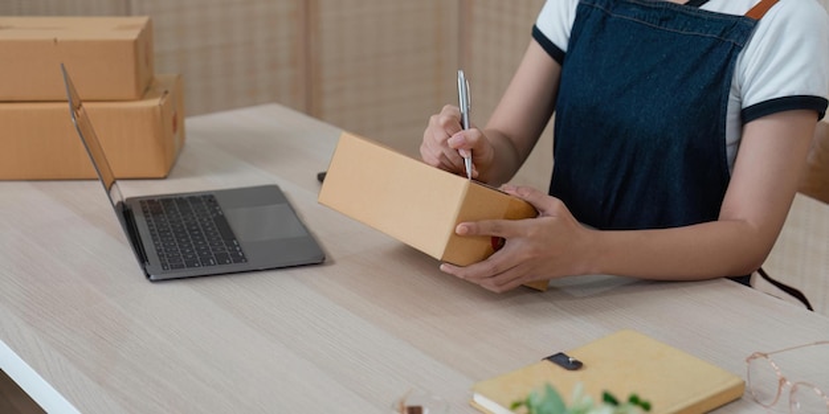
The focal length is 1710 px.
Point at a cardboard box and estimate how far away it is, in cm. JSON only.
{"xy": [416, 201], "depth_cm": 190.8}
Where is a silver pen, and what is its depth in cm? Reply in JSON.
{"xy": [465, 115], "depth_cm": 205.3}
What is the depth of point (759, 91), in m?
2.038
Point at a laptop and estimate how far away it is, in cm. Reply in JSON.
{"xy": [201, 222], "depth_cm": 211.8}
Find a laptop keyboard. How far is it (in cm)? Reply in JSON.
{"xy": [191, 232], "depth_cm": 208.5}
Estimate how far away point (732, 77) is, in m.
2.087
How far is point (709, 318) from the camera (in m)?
1.878
